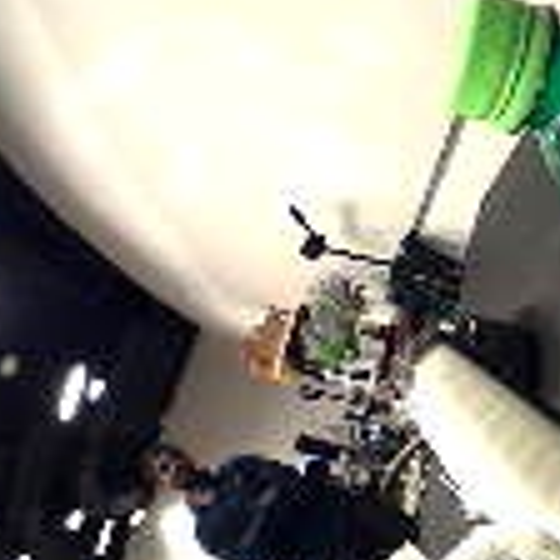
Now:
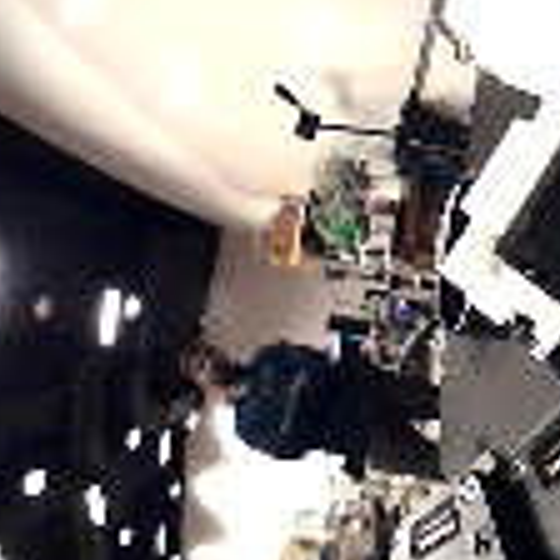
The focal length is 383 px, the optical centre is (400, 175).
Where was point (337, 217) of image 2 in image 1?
[328, 335]
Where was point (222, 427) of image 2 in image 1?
[173, 530]
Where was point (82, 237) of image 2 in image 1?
[61, 307]
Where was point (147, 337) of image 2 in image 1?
[104, 423]
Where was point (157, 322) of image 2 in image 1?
[116, 410]
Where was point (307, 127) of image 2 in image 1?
[312, 248]
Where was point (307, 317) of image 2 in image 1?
[274, 435]
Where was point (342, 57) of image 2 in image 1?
[352, 189]
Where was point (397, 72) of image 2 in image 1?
[401, 208]
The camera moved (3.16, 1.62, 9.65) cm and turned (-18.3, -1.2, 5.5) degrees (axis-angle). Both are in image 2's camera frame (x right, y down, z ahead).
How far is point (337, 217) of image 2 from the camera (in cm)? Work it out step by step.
Match in image 1: (328, 335)
Lens distortion: too large to triangulate
Depth by eye ≈ 164.0 cm
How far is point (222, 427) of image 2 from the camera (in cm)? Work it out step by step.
Match in image 1: (173, 530)
Lens distortion: too large to triangulate
Depth by eye ≈ 559.1 cm
